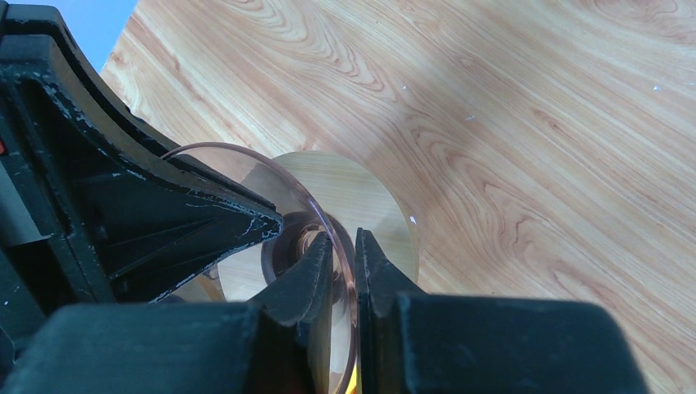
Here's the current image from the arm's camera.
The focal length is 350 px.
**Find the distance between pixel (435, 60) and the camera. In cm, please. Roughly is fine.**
29 cm

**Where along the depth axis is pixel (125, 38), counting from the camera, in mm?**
430 mm

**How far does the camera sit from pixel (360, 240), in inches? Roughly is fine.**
5 in

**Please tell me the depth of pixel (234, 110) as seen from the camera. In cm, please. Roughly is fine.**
37 cm

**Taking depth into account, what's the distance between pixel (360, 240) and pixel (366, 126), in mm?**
207 mm

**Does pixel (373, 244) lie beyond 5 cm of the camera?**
yes

